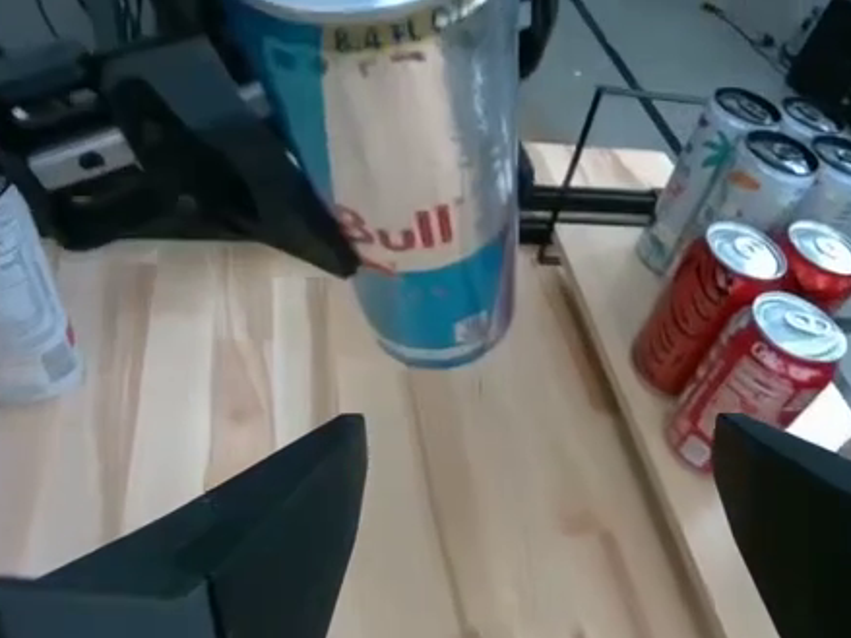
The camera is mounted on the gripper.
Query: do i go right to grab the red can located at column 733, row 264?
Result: yes
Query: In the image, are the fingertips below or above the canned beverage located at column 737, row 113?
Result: below
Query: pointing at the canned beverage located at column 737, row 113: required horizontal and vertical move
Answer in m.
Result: right 0.170 m and up 0.047 m
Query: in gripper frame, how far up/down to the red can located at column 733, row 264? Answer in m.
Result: down 0.039 m
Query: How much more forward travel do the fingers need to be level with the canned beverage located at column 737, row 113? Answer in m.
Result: 0.401 m
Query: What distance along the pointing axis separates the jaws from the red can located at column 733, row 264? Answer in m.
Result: 0.286 m
